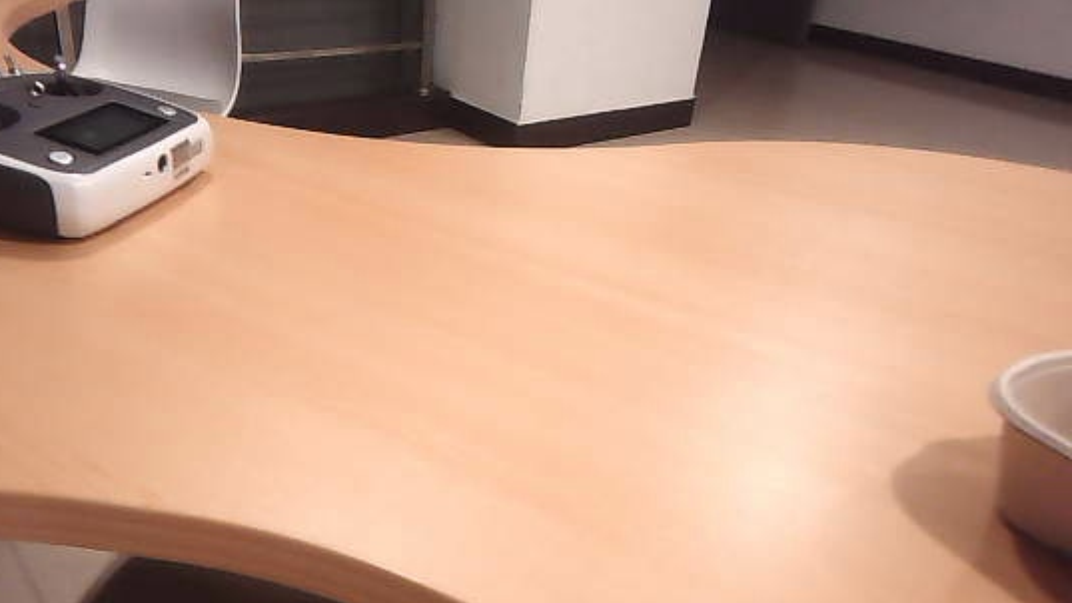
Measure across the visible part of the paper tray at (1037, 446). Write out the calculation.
True span ≈ 7.3 cm
Edge pixels: (1032, 356), (1032, 540)
Span in pixels = 540 − 356 = 184 px
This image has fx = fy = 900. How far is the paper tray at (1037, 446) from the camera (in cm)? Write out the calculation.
Distance = focal length × true span ÷ span in pixels = 900 × 7.3 ÷ 184 = 35.7 cm
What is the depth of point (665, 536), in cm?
34.3
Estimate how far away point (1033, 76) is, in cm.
492.2
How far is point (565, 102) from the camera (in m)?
3.468
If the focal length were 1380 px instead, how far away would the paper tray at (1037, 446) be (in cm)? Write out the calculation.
Distance = focal length × true span ÷ span in pixels = 1380 × 7.3 ÷ 184 = 54.8 cm
